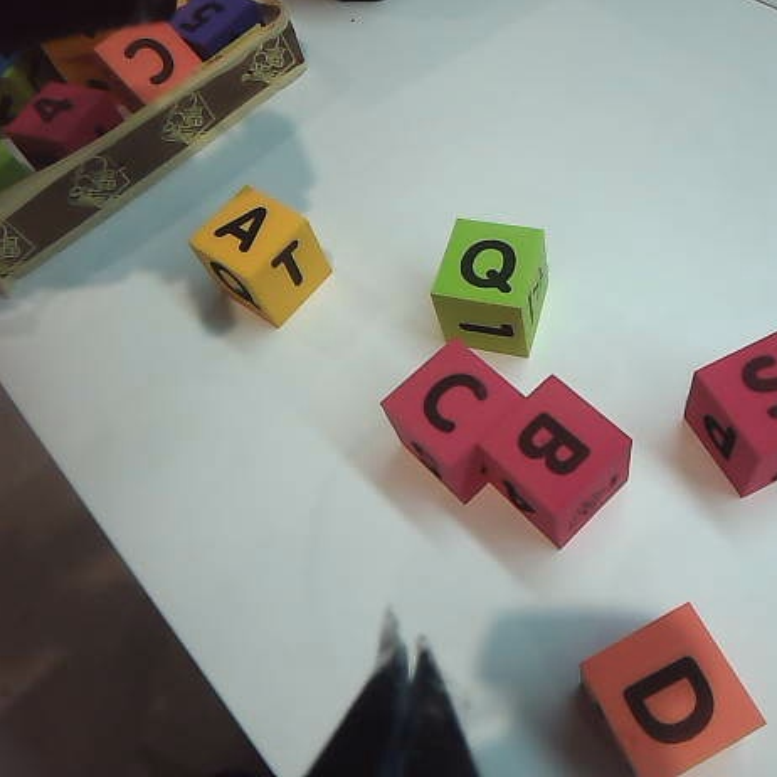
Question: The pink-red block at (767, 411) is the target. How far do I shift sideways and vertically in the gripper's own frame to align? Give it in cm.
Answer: Right 13.2 cm and down 11.2 cm.

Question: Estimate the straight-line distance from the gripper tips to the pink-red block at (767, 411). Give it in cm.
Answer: ~28.3 cm.

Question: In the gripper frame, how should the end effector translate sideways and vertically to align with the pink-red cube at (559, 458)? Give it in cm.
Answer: Right 4.0 cm and down 13.2 cm.

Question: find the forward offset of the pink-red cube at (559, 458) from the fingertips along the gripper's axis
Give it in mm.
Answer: ~212 mm.

